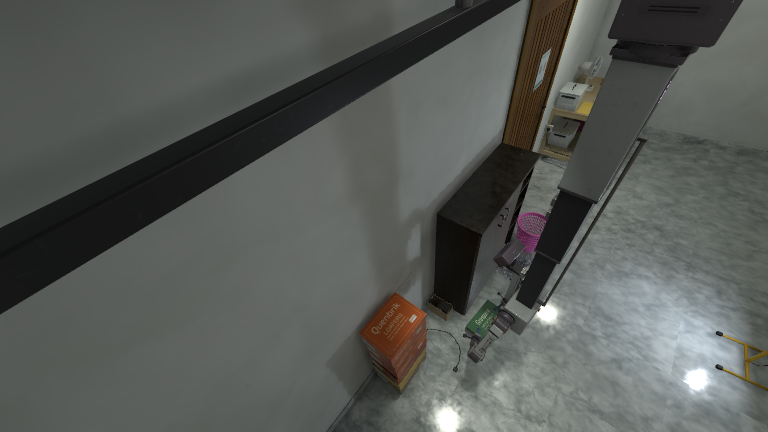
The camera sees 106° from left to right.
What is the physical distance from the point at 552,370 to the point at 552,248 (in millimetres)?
1430

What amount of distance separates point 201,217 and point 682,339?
340.2cm

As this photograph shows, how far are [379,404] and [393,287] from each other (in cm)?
100.2

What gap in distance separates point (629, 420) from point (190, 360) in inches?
107.31

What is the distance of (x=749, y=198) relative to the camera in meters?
3.234

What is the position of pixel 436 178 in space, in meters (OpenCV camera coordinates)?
(0.322, -0.230, 1.797)

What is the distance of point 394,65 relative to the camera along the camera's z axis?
43.9 centimetres

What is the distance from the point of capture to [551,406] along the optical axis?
2124 millimetres

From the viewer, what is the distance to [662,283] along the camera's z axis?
2671 millimetres

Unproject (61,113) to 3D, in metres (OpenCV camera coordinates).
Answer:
(-0.547, -0.174, 0.498)

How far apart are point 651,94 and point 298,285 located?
4.336ft

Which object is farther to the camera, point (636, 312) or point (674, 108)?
point (674, 108)

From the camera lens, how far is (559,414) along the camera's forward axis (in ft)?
6.848

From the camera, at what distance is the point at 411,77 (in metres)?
1.201

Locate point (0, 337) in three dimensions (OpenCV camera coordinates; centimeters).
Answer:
(-72.2, 22.9, 55.3)

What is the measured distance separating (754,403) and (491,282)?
6.023 ft

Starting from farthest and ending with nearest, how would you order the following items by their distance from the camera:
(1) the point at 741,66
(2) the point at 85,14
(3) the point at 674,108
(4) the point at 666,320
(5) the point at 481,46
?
(3) the point at 674,108 > (1) the point at 741,66 > (4) the point at 666,320 > (5) the point at 481,46 > (2) the point at 85,14

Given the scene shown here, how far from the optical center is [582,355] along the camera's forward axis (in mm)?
2332

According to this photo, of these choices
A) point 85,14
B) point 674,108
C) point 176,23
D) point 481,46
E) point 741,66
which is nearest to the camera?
point 85,14

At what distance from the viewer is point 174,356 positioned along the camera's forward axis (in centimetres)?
86.5

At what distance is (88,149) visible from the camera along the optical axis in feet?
1.778

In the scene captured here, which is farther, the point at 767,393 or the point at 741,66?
the point at 741,66

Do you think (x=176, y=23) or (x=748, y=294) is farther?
(x=748, y=294)
